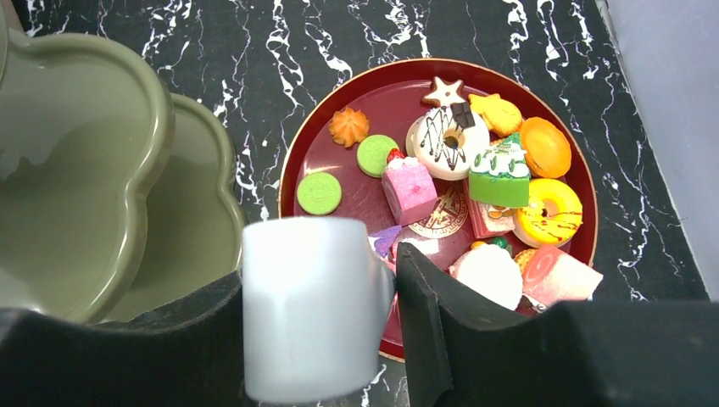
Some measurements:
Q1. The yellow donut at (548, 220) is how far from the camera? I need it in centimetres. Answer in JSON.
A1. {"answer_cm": 33.5}

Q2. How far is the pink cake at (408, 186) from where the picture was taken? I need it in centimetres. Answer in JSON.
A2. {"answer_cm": 31.3}

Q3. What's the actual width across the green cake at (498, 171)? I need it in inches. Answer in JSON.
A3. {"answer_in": 1.8}

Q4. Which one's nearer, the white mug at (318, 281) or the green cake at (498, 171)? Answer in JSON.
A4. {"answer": "white mug"}

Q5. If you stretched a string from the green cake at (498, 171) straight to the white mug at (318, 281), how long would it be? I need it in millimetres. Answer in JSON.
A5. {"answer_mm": 240}

